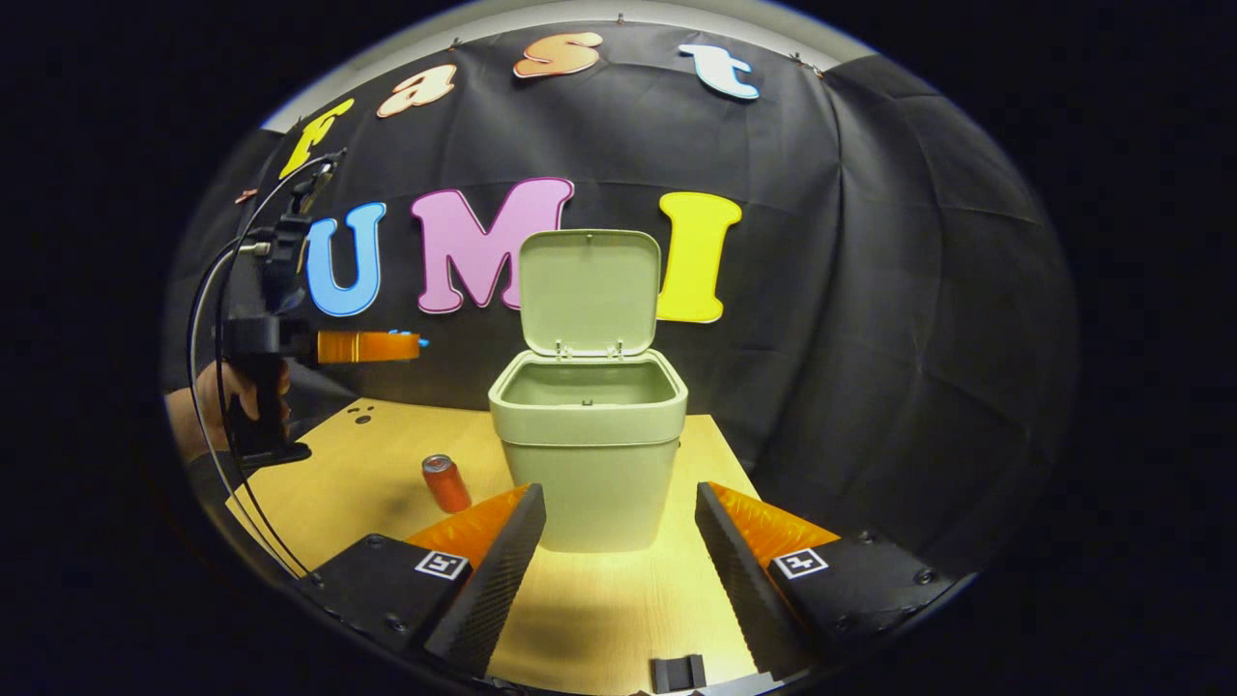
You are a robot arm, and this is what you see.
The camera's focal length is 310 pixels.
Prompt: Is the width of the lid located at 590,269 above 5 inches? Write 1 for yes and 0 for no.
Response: 1

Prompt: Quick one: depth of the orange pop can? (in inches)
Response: Roughly 15.4 inches from the viewpoint.

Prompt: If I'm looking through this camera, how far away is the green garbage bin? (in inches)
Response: Roughly 19.7 inches from the viewpoint.

